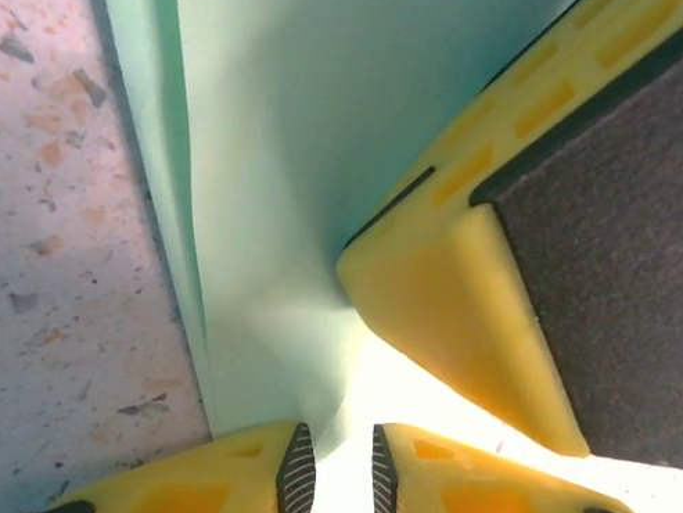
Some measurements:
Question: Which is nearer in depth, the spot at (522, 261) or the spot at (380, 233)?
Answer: The spot at (522, 261).

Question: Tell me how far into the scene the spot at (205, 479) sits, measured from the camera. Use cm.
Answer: 6.9 cm.

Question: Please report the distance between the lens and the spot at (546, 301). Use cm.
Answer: 5.5 cm.

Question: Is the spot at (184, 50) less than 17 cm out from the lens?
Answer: Yes.

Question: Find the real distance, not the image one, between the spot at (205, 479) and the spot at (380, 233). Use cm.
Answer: 4.0 cm.

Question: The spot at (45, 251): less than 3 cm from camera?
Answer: No.

